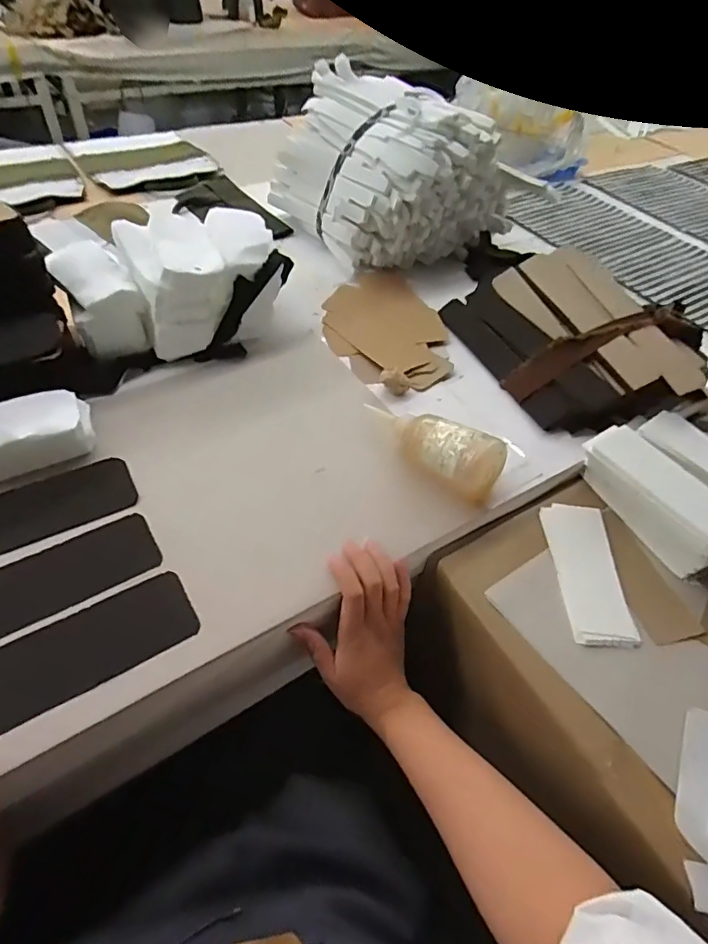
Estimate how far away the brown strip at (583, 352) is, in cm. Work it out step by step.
Edge pixels: (507, 391), (655, 307)
Physical size ≈ 20.9 cm
Apparent size = sqrt((655 - 507)^2 + (391 - 307)^2) = 170 px
Focal length ≈ 530 px
Depth = focal length * physical size / apparent size = 530 * 20.9 / 170 = 65.2 cm
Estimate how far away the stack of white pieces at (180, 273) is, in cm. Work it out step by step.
Edge pixels: (154, 208), (206, 348)
Physical size ≈ 19.2 cm
Apparent size = sqrt((206 - 154)^2 + (348 - 208)^2) = 149 px
Depth = focal length * physical size / apparent size = 530 * 19.2 / 149 = 68.3 cm
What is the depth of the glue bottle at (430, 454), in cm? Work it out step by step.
Edge pixels: (367, 406), (501, 473)
Physical size ≈ 15.7 cm
Apparent size = sqrt((501 - 367)^2 + (473 - 406)^2) = 150 px
Depth = focal length * physical size / apparent size = 530 * 15.7 / 150 = 55.5 cm
